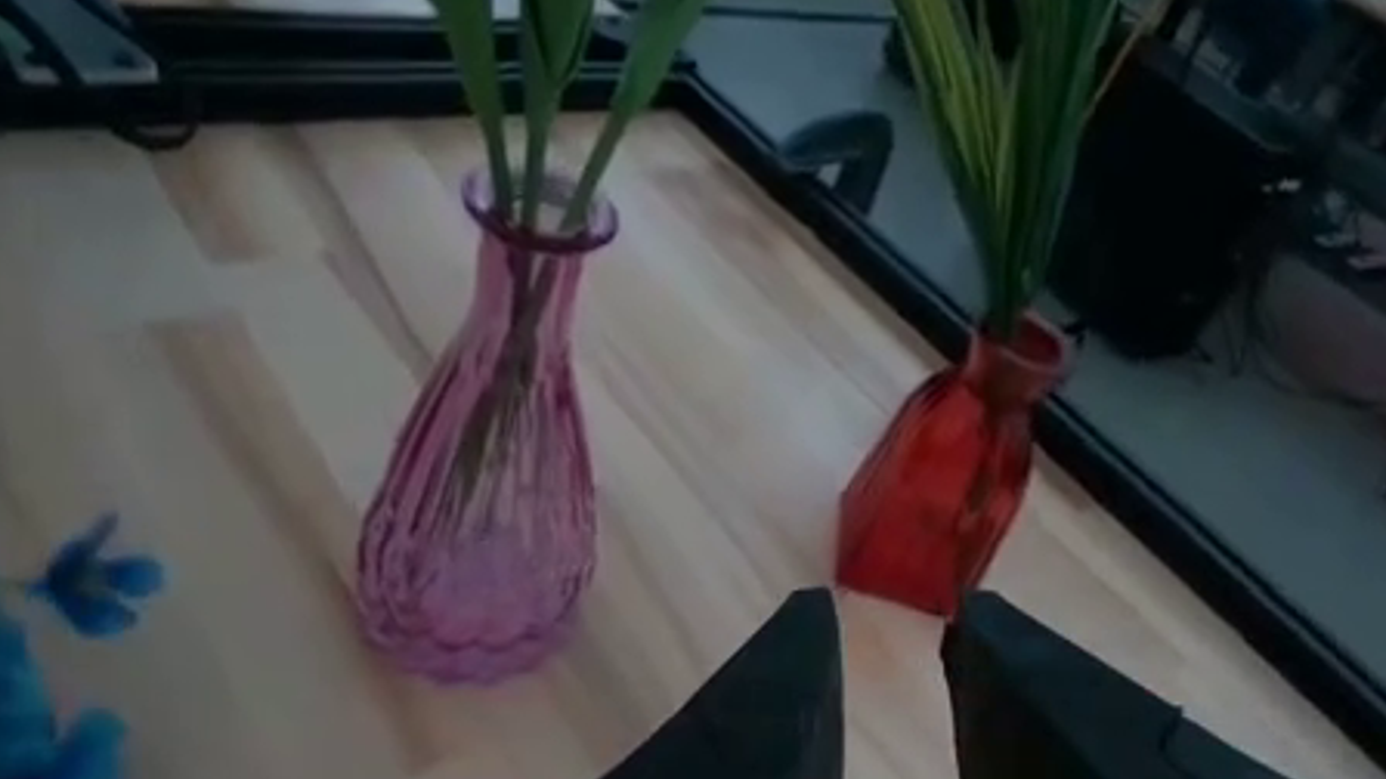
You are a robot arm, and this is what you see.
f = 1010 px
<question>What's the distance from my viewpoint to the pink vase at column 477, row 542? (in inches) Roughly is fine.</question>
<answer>11</answer>
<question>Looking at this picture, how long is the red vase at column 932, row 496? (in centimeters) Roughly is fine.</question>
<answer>12</answer>
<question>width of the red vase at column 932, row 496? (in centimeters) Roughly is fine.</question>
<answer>5</answer>
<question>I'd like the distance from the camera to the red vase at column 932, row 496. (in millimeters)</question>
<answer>349</answer>
